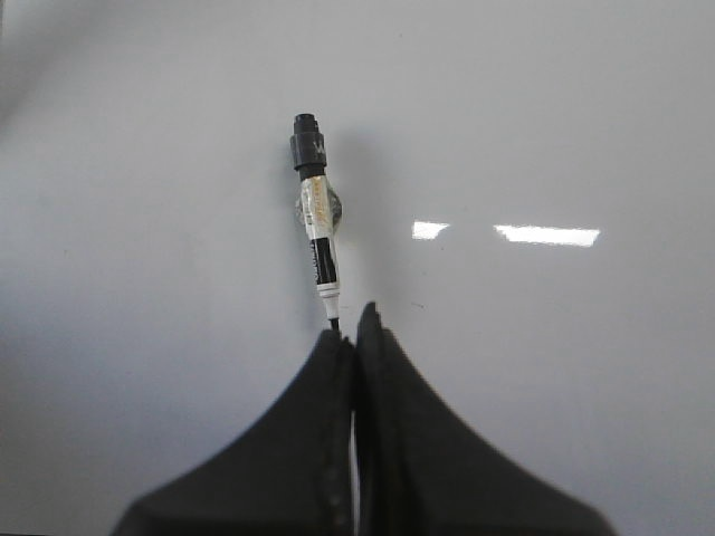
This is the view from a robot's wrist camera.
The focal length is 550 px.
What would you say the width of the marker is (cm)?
1.7 cm.
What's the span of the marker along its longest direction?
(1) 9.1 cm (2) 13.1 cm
2
